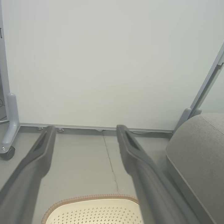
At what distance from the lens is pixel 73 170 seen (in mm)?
631

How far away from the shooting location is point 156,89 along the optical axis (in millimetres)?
796

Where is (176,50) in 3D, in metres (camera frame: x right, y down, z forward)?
(0.281, -0.273, 0.704)

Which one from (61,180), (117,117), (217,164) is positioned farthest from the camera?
(117,117)

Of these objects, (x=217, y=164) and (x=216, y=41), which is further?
(x=216, y=41)

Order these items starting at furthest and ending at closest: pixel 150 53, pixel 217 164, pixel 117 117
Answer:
pixel 117 117
pixel 150 53
pixel 217 164

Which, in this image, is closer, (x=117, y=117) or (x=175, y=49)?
(x=175, y=49)

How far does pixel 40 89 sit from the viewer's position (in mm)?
628

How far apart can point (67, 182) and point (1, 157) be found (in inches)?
12.19

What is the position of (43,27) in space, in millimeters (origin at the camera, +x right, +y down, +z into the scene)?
(-245, -306, 505)

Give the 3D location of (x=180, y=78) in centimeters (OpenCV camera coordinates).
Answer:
(33.2, -16.7, 79.5)

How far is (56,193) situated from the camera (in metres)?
0.528

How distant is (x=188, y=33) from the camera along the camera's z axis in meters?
0.675

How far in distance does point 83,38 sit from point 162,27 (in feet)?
1.059

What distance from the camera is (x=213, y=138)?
1.698ft

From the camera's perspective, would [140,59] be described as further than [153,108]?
No

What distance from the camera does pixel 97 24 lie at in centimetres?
55.2

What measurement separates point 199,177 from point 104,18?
2.090ft

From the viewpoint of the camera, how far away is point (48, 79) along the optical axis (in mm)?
614

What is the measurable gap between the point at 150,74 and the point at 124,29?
24.2 centimetres

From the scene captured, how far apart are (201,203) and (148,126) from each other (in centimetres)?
47.0

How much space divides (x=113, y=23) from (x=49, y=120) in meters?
0.525

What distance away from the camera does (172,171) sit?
0.665 meters
